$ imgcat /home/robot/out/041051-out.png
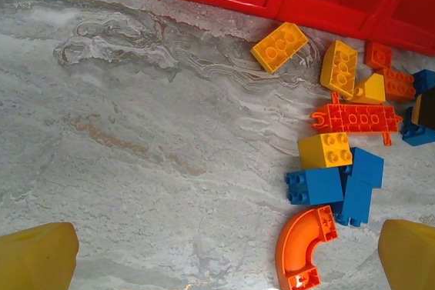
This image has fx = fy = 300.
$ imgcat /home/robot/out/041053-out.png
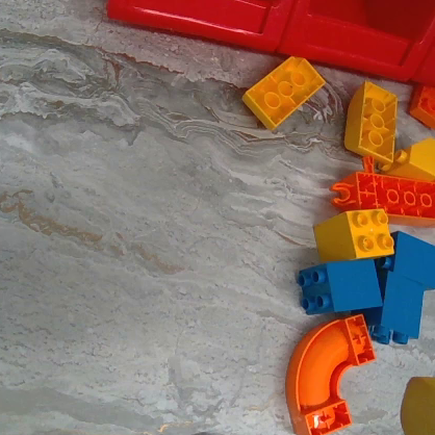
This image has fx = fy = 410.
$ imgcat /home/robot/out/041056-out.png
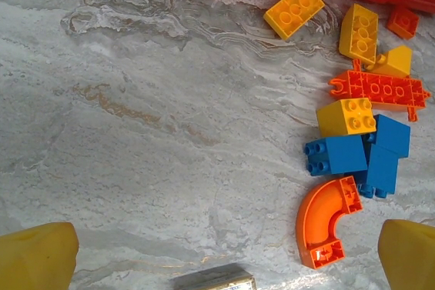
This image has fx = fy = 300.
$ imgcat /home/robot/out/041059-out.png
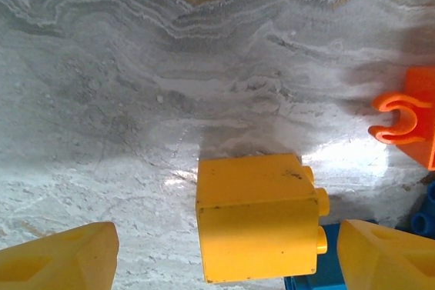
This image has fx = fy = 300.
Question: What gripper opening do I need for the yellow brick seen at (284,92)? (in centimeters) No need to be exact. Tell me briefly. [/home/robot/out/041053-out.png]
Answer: 3 cm

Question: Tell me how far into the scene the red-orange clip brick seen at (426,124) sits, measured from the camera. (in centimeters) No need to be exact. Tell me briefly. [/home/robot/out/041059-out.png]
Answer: Close to 10 cm.

